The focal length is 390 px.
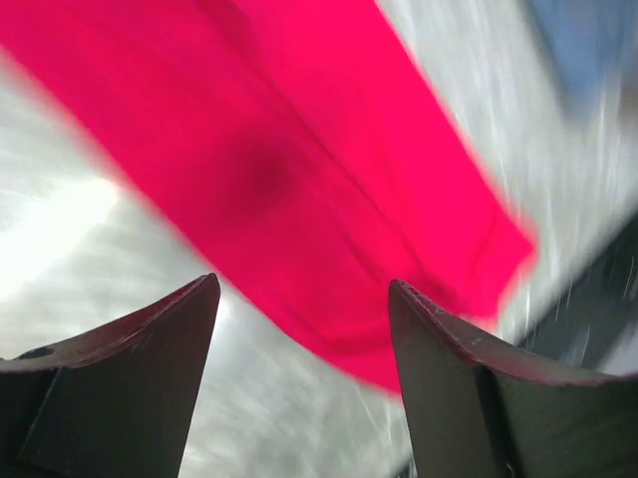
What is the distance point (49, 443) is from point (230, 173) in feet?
0.696

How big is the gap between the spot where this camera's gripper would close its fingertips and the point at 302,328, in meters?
0.162

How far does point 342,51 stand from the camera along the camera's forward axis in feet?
0.915

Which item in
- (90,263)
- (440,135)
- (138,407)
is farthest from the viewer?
(440,135)

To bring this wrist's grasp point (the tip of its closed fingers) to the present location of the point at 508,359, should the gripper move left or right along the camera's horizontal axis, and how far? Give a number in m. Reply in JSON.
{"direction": "right", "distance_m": 0.043}

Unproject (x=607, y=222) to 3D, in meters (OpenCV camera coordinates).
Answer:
(0.323, -0.021, 0.429)

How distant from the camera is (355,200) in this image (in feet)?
0.957

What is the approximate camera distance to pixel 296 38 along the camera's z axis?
0.875 feet

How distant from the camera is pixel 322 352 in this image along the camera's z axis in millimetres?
313

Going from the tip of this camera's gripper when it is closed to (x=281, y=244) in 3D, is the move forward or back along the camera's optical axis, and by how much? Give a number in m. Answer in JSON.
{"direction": "forward", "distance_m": 0.131}

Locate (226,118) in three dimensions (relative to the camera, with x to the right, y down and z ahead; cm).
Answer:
(-5.9, -8.0, 25.2)

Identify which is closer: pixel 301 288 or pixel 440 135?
pixel 301 288

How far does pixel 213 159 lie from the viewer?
0.254m

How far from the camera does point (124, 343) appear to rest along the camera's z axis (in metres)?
0.084

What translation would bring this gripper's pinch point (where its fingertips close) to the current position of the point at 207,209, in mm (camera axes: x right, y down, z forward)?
(-68, -39, 112)

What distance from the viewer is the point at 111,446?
0.251 feet

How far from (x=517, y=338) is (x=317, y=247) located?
25.2 cm

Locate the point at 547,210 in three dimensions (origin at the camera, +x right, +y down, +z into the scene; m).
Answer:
(0.233, -0.031, 0.391)

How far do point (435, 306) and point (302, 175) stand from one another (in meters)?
0.180

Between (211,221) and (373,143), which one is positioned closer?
(211,221)

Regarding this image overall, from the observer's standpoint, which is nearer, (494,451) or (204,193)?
(494,451)

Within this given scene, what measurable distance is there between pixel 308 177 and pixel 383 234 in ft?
0.245

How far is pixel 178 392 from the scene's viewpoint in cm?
11.2

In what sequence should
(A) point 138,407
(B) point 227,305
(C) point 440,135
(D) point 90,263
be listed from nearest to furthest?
(A) point 138,407, (D) point 90,263, (B) point 227,305, (C) point 440,135

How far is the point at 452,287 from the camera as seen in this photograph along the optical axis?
1.132 ft

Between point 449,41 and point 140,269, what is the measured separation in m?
0.301

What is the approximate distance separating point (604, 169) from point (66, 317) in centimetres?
51.5
